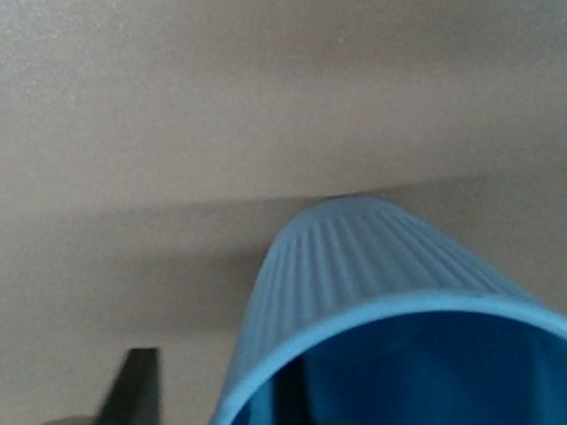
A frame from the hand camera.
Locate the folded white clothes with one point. No folded white clothes in view, so I can't say.
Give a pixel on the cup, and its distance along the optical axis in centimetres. (397,275), 12.6 cm
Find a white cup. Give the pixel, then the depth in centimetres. I don't see any white cup in this image.
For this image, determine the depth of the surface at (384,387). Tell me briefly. Along the camera's viewing axis, the surface at (384,387) is 21.4 cm out.
